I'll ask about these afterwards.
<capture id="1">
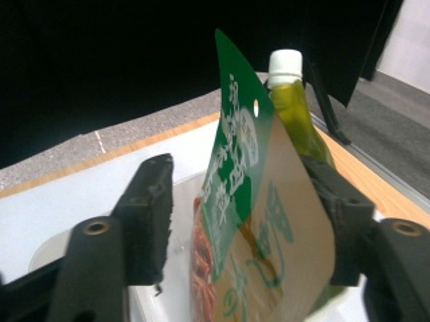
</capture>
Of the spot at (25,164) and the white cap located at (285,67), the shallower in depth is the white cap located at (285,67).
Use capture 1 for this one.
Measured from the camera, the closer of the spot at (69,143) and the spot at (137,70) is the spot at (137,70).
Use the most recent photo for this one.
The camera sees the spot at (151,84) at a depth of 1.26 m.
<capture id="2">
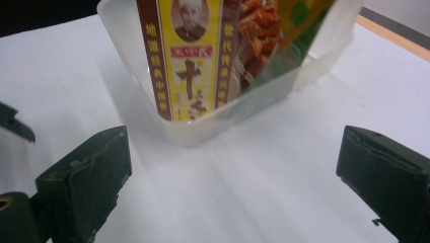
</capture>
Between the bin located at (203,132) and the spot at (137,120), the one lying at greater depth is the spot at (137,120).
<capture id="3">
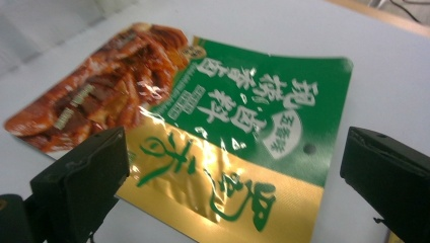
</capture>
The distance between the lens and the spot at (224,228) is 0.13 m.
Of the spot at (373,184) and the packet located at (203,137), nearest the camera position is the spot at (373,184).
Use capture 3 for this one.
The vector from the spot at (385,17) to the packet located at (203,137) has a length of 0.29 m.
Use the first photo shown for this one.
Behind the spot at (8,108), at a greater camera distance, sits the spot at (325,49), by 0.24 m.
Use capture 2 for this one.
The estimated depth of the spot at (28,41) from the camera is 0.33 m.
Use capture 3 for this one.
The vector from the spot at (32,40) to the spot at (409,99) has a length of 0.34 m.
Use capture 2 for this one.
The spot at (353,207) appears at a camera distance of 0.18 m.
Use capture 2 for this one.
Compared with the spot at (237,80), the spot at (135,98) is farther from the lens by 0.08 m.
